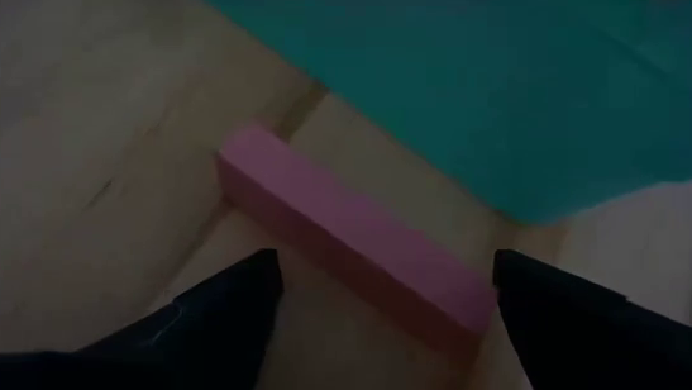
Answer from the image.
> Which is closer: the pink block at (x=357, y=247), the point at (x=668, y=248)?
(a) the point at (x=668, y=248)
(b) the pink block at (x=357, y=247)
(b)
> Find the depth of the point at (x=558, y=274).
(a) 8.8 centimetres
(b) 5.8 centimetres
(a)
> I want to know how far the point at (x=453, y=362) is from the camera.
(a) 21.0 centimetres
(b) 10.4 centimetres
(b)
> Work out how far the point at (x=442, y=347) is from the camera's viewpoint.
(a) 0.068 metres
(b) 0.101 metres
(b)
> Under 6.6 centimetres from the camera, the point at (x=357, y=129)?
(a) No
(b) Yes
(a)
